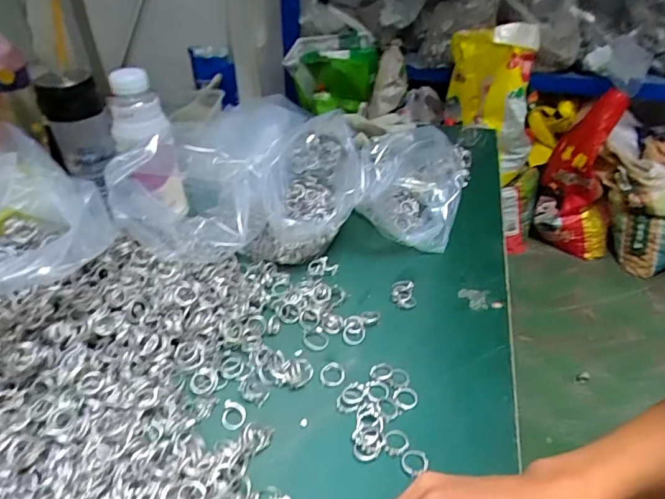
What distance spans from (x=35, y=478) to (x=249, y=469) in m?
0.155

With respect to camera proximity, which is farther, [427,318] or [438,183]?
[438,183]

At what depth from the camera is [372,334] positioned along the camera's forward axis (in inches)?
18.75

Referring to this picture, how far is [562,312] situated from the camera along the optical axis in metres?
1.579

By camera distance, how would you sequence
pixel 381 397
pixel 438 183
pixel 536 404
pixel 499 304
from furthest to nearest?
pixel 536 404, pixel 438 183, pixel 499 304, pixel 381 397

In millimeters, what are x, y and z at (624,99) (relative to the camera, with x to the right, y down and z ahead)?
(900, -461, 1451)

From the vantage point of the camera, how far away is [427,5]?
1.665 metres

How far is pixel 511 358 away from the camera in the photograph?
17.72 inches

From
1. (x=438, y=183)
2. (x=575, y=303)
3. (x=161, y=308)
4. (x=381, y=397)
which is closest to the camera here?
(x=381, y=397)

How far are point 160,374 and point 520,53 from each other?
1.551 metres

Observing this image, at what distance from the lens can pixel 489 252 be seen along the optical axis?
0.581 meters

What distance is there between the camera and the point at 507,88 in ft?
5.235

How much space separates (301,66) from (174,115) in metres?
0.941

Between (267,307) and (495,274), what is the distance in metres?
0.265

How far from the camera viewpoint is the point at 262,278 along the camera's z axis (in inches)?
21.35

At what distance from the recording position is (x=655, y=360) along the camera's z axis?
1363 mm

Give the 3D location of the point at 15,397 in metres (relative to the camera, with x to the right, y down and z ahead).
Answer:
(-0.252, 0.118, 0.375)

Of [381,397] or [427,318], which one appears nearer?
[381,397]

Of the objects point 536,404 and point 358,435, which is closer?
point 358,435

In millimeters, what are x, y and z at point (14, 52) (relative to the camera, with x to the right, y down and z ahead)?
(-468, -290, 693)

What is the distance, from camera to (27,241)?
0.451m

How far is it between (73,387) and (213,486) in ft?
0.478

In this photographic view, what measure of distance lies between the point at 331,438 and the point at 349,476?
3.4 cm
